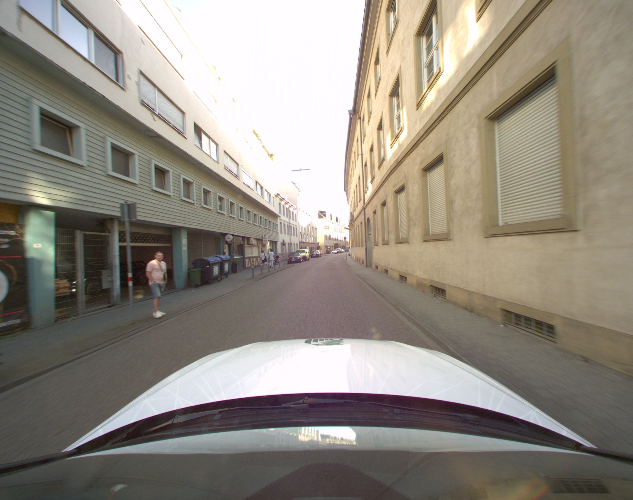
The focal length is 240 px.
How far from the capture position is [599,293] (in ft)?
9.15

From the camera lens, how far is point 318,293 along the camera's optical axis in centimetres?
841

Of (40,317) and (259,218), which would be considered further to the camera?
(259,218)

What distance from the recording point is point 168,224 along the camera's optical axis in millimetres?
10608

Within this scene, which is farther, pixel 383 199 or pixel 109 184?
pixel 383 199

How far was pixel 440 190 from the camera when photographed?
6694 millimetres

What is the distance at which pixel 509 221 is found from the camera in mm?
4283

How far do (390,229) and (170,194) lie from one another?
33.2 feet

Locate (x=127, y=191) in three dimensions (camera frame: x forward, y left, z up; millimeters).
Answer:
(8355, 6832, 2000)

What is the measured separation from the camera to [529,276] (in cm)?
370

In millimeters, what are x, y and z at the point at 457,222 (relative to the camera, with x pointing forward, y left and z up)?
(5619, -3229, 604)

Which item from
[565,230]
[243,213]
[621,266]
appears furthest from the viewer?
[243,213]

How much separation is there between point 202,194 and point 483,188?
45.1ft

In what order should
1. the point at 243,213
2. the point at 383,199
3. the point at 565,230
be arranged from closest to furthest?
the point at 565,230
the point at 383,199
the point at 243,213

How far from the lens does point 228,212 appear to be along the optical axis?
1699 centimetres

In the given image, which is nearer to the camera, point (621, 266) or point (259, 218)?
point (621, 266)

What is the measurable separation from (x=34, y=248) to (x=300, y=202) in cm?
4550

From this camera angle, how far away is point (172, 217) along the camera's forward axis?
10.7 metres

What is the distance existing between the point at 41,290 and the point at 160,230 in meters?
5.34

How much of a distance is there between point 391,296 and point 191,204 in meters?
11.0

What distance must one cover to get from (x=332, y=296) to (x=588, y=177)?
605cm

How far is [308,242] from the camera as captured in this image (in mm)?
58489

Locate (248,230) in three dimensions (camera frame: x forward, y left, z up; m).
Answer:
(21.18, 6.48, 1.61)
